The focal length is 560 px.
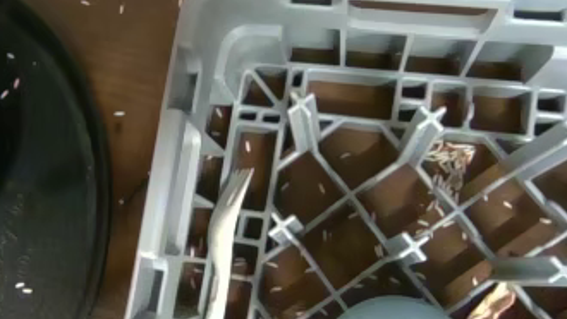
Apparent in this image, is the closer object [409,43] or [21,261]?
[409,43]

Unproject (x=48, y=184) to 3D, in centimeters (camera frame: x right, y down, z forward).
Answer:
(-15.2, 1.6, 34.2)

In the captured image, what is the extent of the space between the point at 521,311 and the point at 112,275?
0.228 meters

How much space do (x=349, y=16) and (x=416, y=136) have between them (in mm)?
70

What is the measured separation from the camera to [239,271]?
314 millimetres

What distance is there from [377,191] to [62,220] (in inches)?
7.58

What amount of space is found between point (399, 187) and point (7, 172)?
0.809 feet

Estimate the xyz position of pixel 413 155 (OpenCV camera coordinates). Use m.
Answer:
(0.065, -0.002, 0.301)

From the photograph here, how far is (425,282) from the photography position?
1.029 feet

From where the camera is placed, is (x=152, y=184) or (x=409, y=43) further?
(x=409, y=43)

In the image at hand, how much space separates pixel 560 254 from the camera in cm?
30.6

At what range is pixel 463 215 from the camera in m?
0.310

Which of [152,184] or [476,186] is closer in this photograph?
[152,184]

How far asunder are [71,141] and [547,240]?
27.7 cm

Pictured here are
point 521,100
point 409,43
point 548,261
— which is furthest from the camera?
point 521,100

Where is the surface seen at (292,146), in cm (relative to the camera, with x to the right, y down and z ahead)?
(0.4, -0.7, 33.2)

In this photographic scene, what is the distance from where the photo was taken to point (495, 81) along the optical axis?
321mm

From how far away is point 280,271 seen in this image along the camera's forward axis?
1.049 feet

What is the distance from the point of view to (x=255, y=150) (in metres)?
0.333

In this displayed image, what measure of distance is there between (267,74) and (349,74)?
0.048m

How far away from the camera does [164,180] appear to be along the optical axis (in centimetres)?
23.8

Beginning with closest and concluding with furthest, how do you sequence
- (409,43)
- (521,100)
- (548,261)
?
(548,261) → (409,43) → (521,100)

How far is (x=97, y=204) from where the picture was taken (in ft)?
1.084
